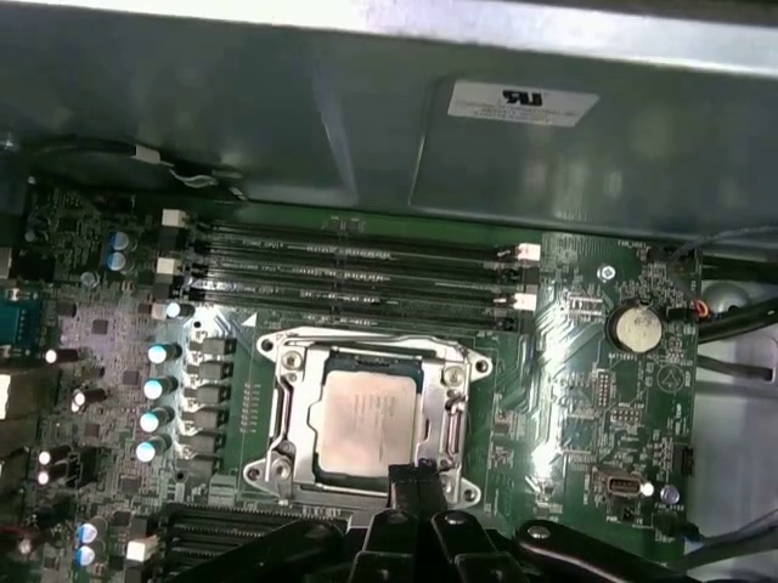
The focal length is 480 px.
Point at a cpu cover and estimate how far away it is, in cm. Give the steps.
Pixel: (371, 347)
Endpoints: (270, 413), (465, 429)
Apparent span = sqrt((465 - 270)^2 + (429 - 413)^2) = 196 px
Physical span ≈ 8.3 cm
Depth = focal length * physical span / apparent span = 480 * 8.3 / 196 = 20.3 cm
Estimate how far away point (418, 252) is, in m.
0.21
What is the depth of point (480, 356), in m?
0.21
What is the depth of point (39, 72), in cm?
11.4
